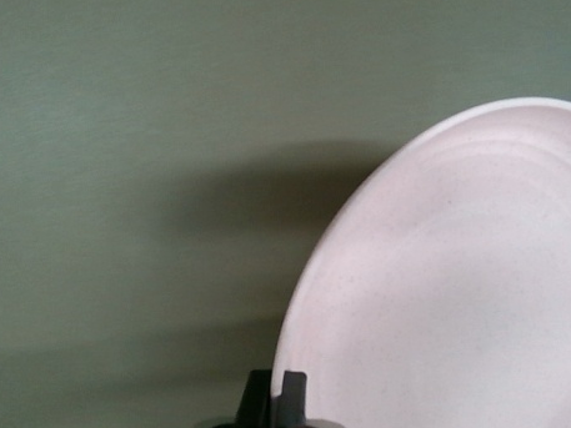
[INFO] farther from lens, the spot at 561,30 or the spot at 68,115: the spot at 561,30
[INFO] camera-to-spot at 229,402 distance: 237 mm
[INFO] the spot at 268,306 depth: 236 mm
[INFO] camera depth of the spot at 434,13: 236 mm
